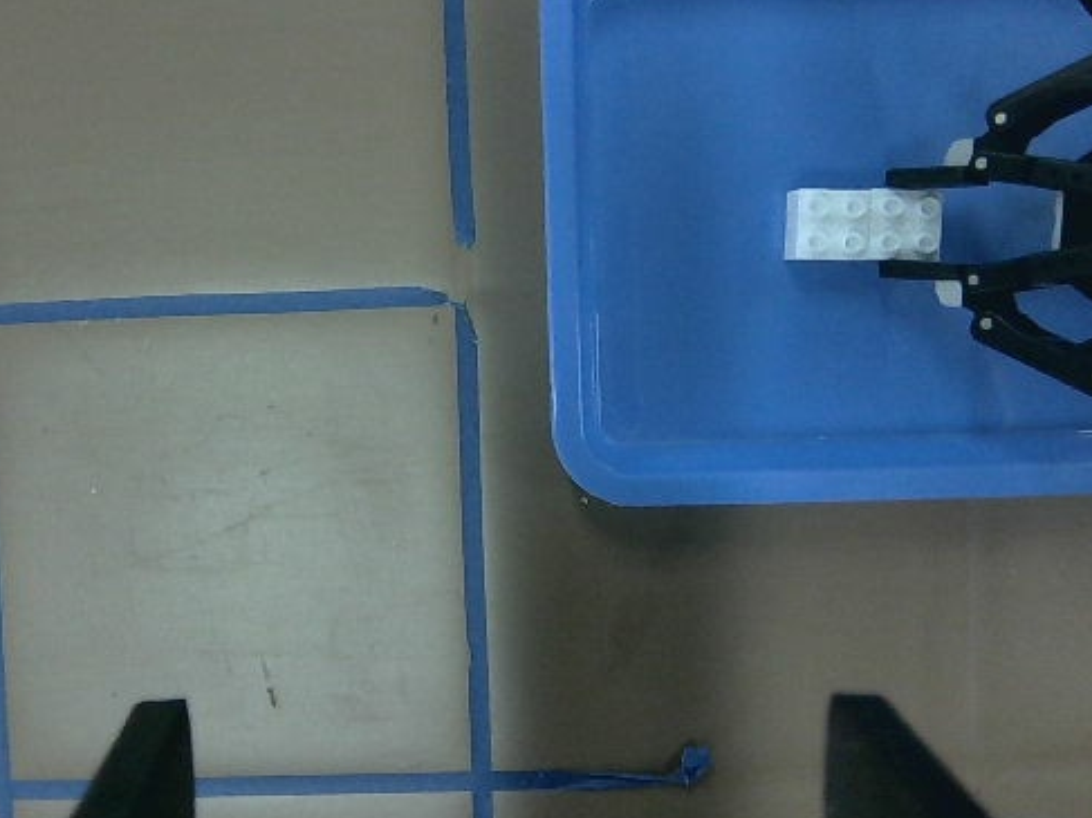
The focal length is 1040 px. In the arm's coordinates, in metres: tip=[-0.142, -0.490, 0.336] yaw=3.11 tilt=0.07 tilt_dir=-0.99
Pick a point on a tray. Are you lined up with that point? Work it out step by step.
Tray: pixel (745, 52)
Going straight down, the gripper lands at: (490, 421)
Error right in the picture ≈ 0.121 m
Error up in the picture ≈ 0.175 m
Picture right, in the arm's axes = (cos(yaw), sin(yaw)) = (cos(3.11), sin(3.11)) = (-1.000, 0.032)
Picture up, in the arm's axes = (-sin(yaw), cos(yaw)) = (-0.032, -1.000)
Move = error right × picture right + error up × picture up = 0.121 × (-1.000, 0.032) + 0.175 × (-0.032, -1.000) = (-0.127, -0.171) m
Goal = tip + move = (-0.142, -0.490) + (-0.127, -0.171) = (-0.269, -0.661) m
Distance to move = √((-0.127)² + (-0.171)²) = 0.213 m
Lined up (within 0.02 m)? 0.213 ≥ 0.02, so no
